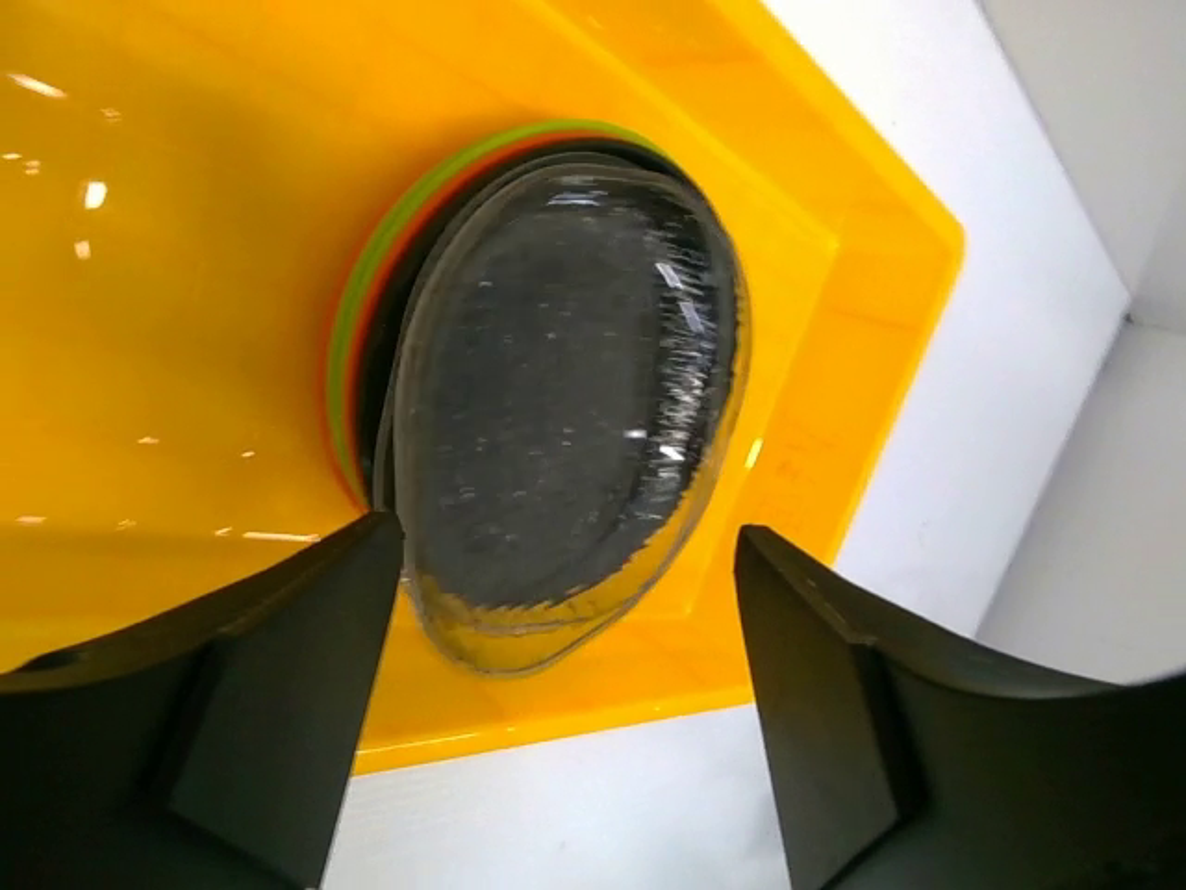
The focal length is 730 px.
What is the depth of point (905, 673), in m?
0.070
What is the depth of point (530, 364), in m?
0.215
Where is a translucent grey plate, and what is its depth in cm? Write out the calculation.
Position in the image: (556, 410)
Endpoints: (493, 674), (622, 159)
Size in the image = √((622 - 493)² + (674 - 159)²) = 531 px
True size ≈ 16.2 cm
Depth = focal length · true size / size in the image = 730 · 16.2 / 531 = 22.3 cm
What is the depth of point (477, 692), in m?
0.252
